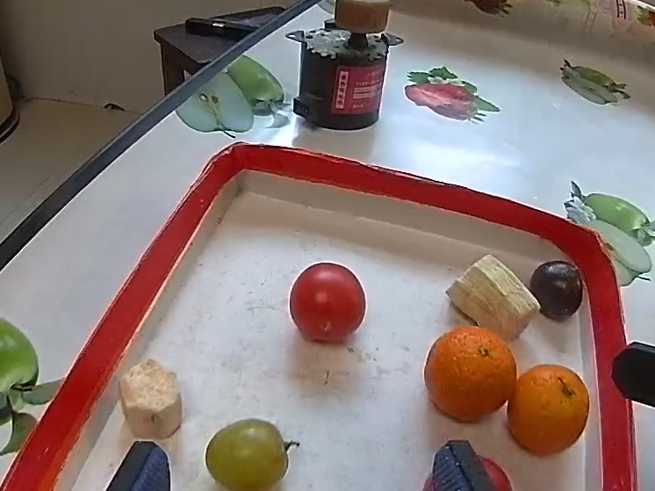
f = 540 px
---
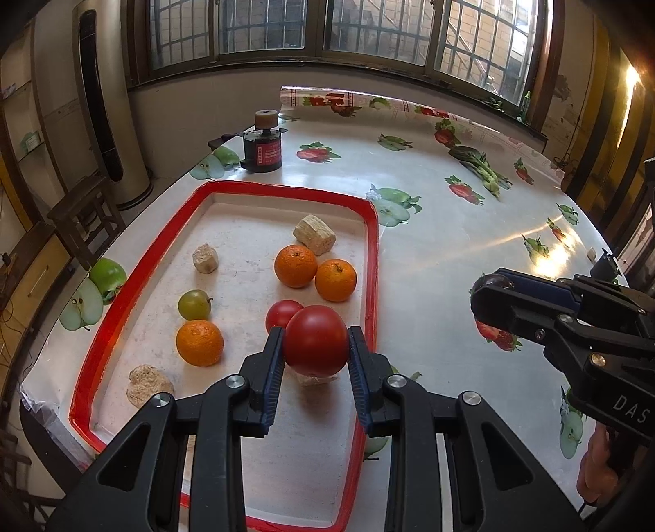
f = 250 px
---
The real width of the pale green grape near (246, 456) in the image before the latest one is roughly three centimetres.
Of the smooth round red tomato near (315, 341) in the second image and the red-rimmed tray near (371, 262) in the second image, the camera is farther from the red-rimmed tray.
